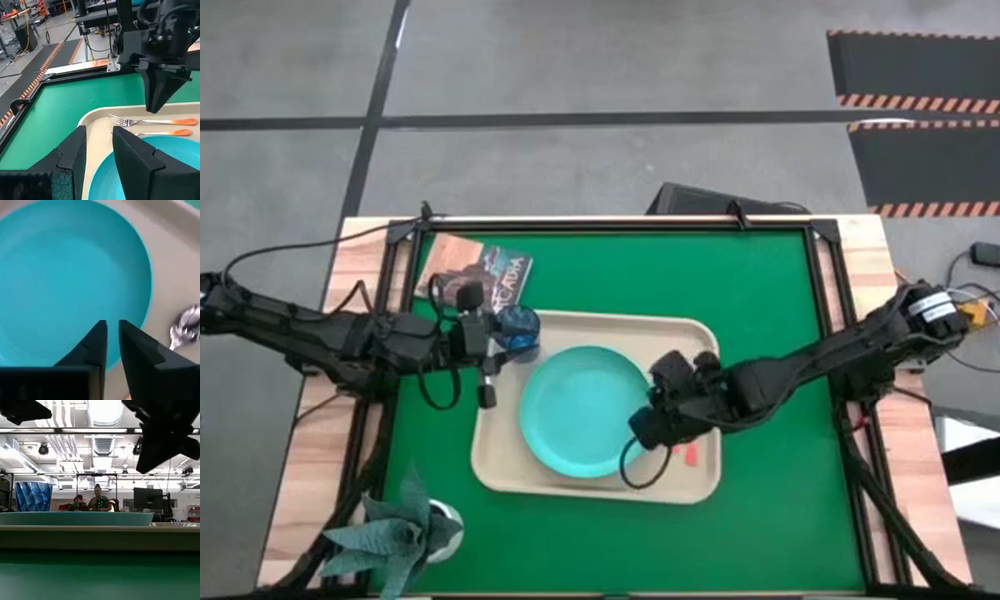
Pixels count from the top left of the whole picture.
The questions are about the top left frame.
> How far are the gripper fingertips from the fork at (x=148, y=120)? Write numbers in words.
Forty-two centimetres.
